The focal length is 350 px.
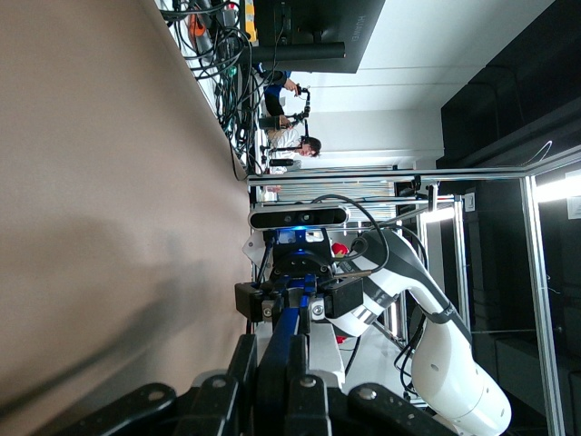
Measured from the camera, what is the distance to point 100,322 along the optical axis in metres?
0.310

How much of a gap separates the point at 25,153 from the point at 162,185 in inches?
9.76

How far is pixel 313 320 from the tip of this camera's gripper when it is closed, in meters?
0.157

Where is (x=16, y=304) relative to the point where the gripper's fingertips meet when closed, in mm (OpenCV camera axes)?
(-162, -11, 52)

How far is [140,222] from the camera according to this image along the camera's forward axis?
0.402m

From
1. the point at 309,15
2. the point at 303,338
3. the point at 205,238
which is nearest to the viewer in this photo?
the point at 303,338

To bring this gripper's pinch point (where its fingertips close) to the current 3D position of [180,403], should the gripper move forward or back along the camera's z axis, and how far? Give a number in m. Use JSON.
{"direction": "back", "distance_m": 0.048}

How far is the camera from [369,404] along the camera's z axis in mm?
104

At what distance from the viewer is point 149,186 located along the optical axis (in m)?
0.429

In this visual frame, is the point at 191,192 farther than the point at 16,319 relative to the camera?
Yes

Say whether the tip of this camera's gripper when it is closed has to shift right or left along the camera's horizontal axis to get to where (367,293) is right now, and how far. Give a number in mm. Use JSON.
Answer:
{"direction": "right", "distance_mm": 123}

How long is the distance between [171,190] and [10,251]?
0.302m

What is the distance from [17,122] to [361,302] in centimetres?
32.7

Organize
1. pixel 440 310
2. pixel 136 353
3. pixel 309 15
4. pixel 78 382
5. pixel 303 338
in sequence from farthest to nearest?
pixel 309 15 → pixel 440 310 → pixel 136 353 → pixel 78 382 → pixel 303 338

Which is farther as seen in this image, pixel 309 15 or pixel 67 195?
pixel 309 15

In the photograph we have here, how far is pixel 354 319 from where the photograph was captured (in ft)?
1.735

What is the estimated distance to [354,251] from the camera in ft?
1.849

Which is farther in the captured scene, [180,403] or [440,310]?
[440,310]

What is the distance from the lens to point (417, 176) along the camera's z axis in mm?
1413

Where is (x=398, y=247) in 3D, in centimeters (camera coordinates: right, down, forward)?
(16.8, 4.0, 56.0)

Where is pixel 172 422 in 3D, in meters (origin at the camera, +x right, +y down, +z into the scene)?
(-0.038, 0.062, 0.108)

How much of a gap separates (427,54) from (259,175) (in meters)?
3.275

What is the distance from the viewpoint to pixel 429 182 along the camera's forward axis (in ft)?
4.723

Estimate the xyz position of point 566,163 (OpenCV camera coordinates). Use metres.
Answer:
(0.981, -0.210, 1.256)

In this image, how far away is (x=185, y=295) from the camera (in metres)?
0.560

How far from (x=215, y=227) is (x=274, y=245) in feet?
1.408

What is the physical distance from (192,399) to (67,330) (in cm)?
19.9
